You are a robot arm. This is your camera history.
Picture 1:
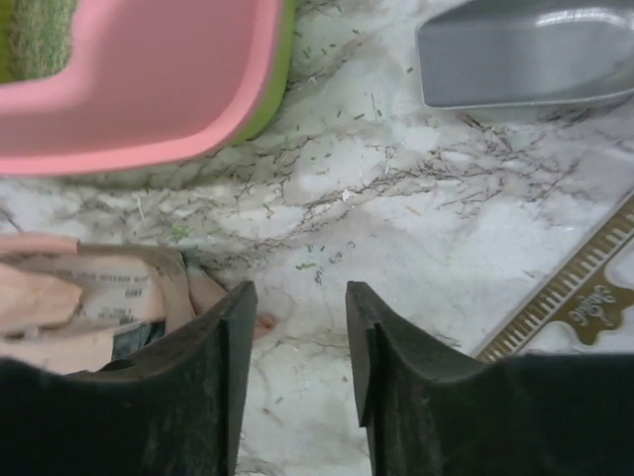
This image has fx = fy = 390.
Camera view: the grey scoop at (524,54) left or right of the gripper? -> Right.
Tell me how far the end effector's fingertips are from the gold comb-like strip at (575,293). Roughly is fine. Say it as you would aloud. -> One hundred eighty-one millimetres.
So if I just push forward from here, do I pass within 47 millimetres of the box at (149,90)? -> No.
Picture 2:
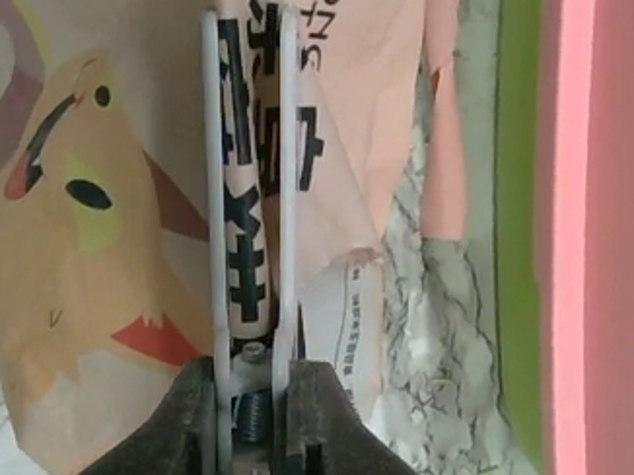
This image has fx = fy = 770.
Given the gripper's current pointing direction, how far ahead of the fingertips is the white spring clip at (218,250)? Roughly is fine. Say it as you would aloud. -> Ten millimetres.
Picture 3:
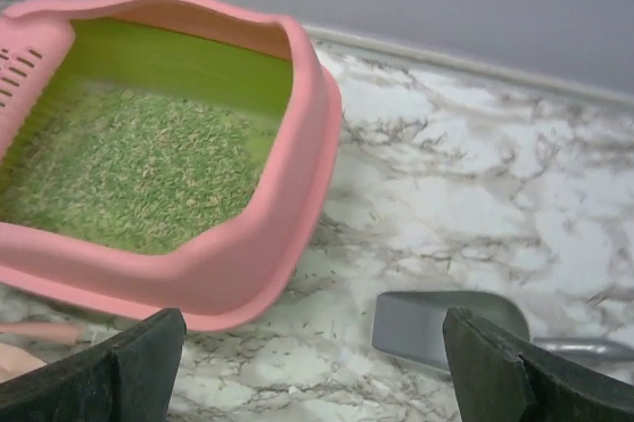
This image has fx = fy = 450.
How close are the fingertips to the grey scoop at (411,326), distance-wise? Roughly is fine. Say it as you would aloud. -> Two hundred seventy-four millimetres.
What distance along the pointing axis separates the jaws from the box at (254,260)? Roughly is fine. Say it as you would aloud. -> One hundred twenty-three millimetres.
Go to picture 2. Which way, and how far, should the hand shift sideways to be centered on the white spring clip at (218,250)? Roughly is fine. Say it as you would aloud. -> Seven millimetres to the left.
